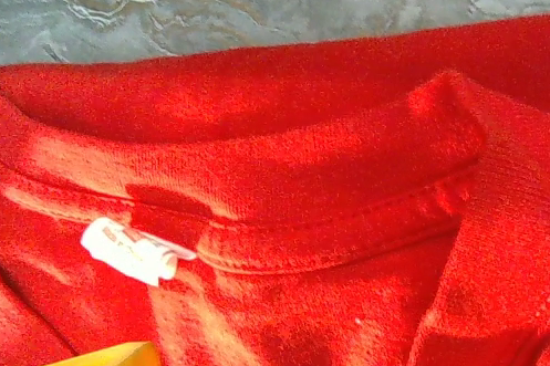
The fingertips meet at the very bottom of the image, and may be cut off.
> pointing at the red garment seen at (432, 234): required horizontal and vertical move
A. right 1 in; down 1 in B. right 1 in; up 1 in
B
